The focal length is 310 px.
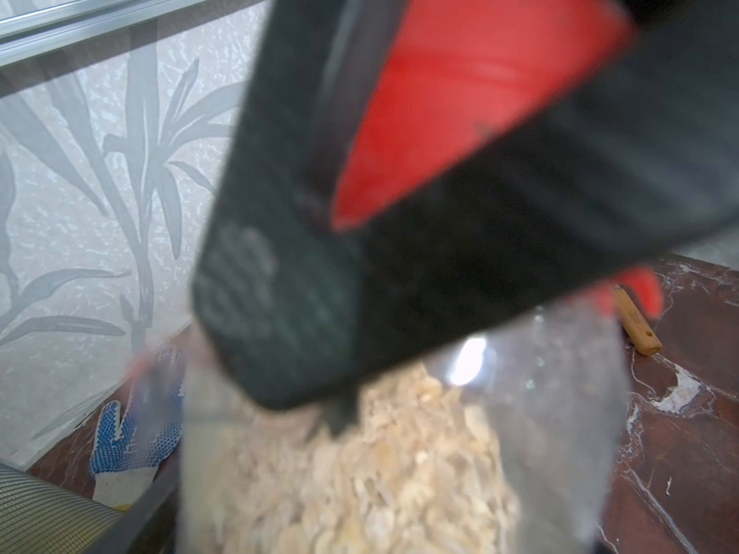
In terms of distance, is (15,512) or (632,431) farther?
(632,431)

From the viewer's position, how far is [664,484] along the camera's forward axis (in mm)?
310

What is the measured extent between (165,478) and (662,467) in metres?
0.434

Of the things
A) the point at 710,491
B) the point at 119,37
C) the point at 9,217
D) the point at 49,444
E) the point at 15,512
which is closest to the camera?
the point at 15,512

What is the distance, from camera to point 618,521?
11.68 inches

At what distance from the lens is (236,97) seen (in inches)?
20.02

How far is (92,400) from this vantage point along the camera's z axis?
0.457m

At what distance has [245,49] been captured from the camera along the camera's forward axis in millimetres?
493

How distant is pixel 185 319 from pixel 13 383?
22.3 centimetres

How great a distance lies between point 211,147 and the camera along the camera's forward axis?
501mm

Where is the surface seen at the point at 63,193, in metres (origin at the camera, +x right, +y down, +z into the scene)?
(-0.387, -0.099, 0.371)

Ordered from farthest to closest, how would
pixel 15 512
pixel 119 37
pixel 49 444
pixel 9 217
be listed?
1. pixel 49 444
2. pixel 119 37
3. pixel 9 217
4. pixel 15 512

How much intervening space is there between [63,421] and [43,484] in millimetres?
272

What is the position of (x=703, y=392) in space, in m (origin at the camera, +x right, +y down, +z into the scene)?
(0.361, 0.117, 0.357)

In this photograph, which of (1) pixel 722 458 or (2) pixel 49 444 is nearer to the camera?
(1) pixel 722 458

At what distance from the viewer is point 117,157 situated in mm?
403

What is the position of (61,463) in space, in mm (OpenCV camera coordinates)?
(-415, 235, 397)

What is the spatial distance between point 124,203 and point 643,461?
27.01 inches

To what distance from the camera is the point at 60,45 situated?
30.8cm

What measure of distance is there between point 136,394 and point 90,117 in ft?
1.180

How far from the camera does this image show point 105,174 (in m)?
0.398

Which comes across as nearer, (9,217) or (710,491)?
(710,491)

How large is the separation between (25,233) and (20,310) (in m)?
0.096
